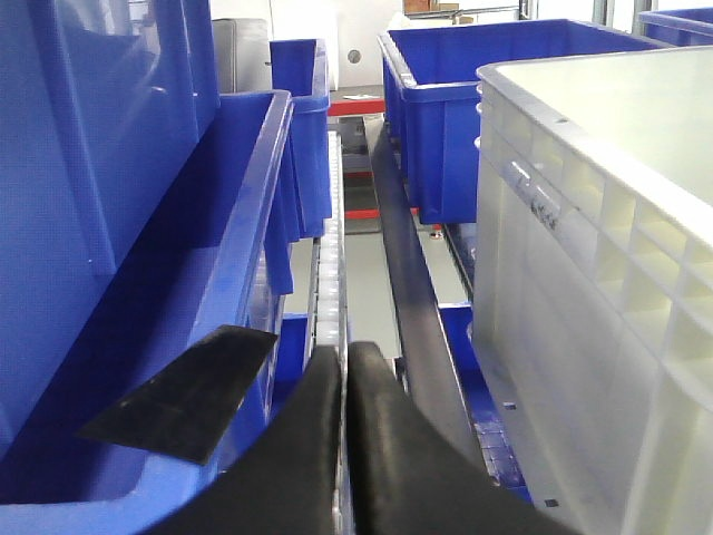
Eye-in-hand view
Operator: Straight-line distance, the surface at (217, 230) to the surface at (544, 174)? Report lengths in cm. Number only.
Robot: 42.2
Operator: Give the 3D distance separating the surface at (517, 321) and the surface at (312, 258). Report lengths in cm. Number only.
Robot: 31.3
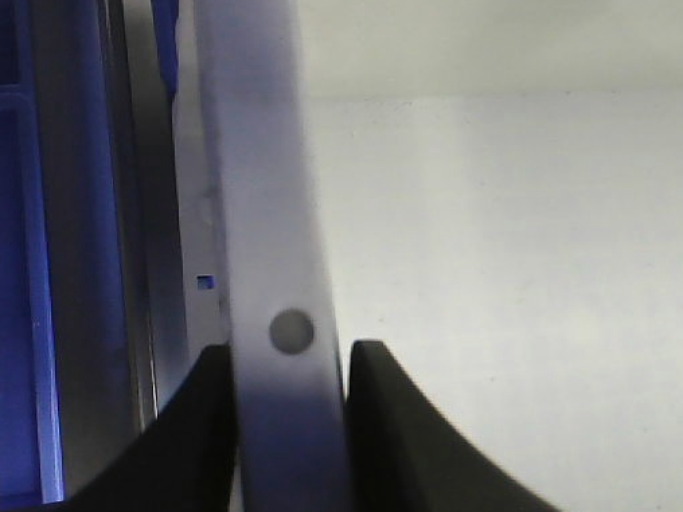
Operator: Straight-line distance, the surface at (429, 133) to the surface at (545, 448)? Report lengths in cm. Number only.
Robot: 15.9
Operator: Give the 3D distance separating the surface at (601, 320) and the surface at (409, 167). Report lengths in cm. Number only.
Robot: 12.2
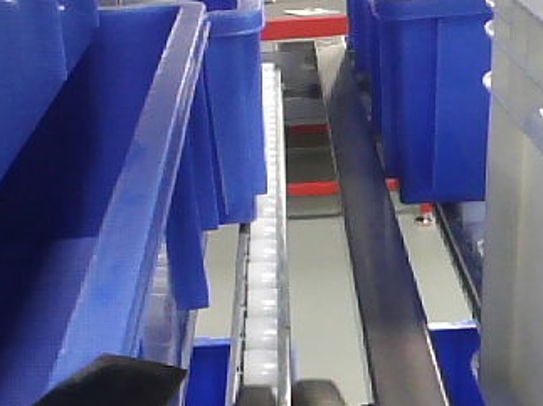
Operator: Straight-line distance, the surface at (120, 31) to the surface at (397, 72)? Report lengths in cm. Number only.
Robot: 19.7
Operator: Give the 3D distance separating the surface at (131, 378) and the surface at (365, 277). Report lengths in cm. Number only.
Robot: 34.3
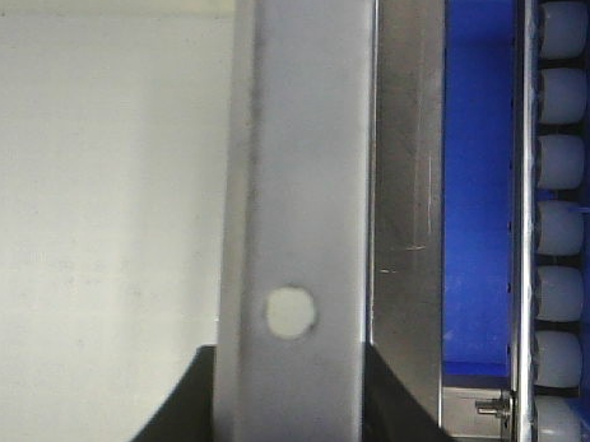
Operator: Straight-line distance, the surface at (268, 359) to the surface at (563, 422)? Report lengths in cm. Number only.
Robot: 30.0
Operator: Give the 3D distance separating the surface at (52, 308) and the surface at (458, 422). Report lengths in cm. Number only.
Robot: 22.5
